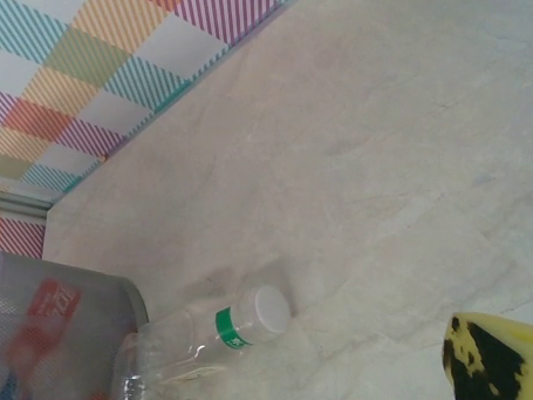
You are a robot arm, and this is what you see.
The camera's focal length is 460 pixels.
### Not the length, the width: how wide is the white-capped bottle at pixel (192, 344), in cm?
Probably around 6.4 centimetres.

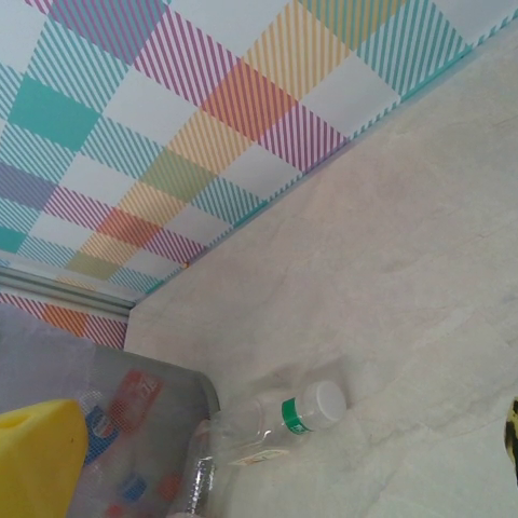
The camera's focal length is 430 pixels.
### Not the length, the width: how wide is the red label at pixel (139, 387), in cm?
Probably around 4.5 centimetres.

